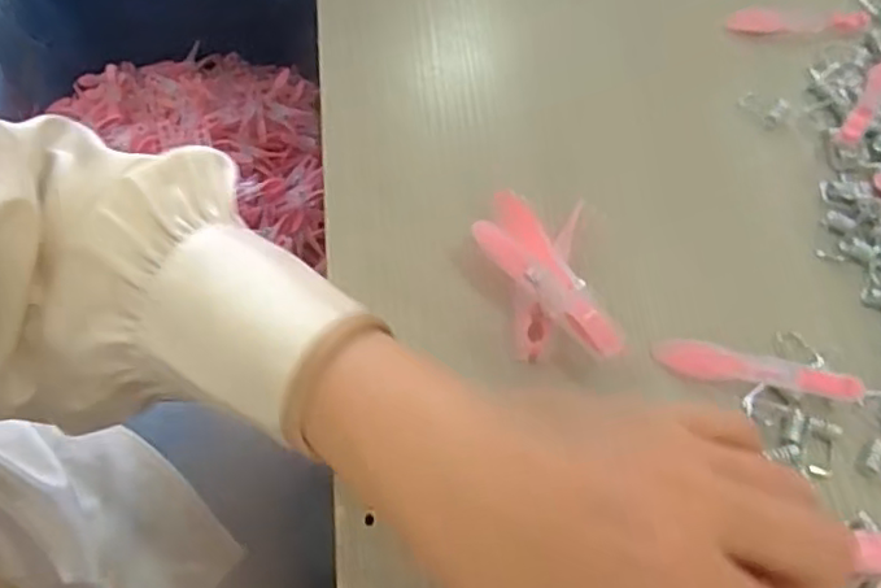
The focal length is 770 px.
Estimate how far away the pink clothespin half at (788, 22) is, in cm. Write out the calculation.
Endpoints: (726, 22), (866, 22)
Actual size ≈ 7.6 cm
Apparent size = 866 - 726 = 140 px
Depth = focal length * actual size / apparent size = 770 * 7.6 / 140 = 41.8 cm
